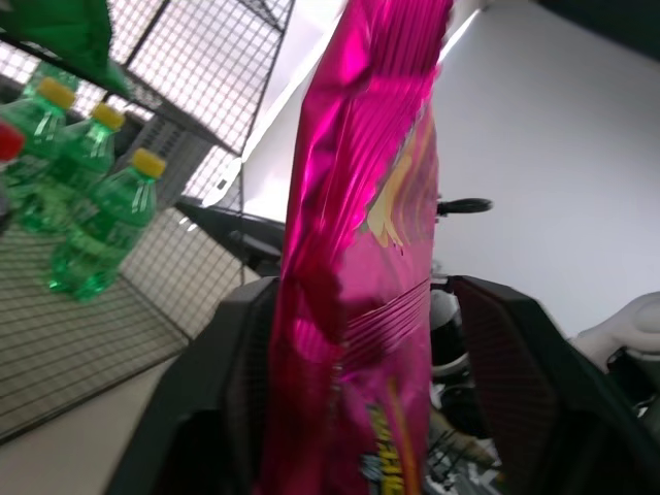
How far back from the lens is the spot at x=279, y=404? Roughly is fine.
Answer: Maybe 8 centimetres.
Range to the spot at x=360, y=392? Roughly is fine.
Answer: Roughly 9 centimetres.
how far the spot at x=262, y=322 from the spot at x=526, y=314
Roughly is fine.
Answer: I'd say 5 centimetres.
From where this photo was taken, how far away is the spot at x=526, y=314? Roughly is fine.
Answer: That's 8 centimetres.
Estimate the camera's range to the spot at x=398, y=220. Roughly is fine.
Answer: It's roughly 10 centimetres from the lens.
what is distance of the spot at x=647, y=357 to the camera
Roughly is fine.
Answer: Looks like 32 centimetres.
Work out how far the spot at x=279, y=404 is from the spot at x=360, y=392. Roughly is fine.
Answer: 2 centimetres or so.
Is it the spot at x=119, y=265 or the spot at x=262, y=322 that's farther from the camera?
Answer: The spot at x=119, y=265 is the more distant one.
